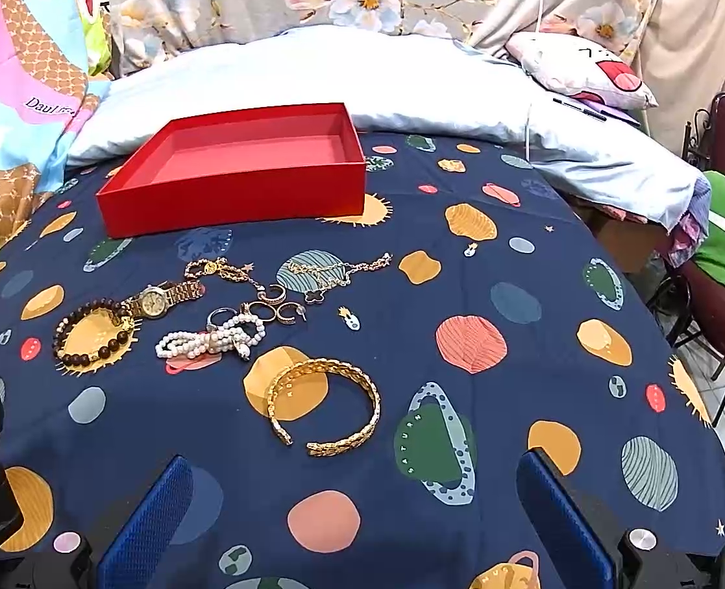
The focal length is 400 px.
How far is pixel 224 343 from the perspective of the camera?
0.733 feet

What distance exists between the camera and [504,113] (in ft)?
1.86

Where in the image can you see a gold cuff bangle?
(324, 405)

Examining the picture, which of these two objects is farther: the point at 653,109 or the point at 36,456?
the point at 653,109

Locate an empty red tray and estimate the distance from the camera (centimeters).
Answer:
(230, 204), 32.2 centimeters

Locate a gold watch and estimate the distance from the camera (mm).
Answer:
[156,301], 251 mm

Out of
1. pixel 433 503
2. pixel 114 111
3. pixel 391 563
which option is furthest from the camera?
pixel 114 111

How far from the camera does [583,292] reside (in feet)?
0.95

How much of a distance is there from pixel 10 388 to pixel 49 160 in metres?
0.42

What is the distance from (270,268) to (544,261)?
0.736 ft

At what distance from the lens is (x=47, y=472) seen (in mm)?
152

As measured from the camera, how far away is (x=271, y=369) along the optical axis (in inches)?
8.62

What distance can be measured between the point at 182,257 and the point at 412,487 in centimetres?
24.6

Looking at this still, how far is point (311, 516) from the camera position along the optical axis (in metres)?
0.15

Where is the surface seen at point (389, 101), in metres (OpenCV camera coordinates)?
(0.042, -0.298, 0.567)

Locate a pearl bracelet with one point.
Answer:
(210,339)

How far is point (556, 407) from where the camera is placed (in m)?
0.20

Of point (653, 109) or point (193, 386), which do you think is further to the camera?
point (653, 109)

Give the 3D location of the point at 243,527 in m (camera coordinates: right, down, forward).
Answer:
(-0.052, 0.099, 0.147)

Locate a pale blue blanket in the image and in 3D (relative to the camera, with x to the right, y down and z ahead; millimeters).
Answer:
(353, 78), at (-16, -427, 709)

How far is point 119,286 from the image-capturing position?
10.81 inches

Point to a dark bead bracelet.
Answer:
[93,334]

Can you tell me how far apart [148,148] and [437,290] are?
368mm
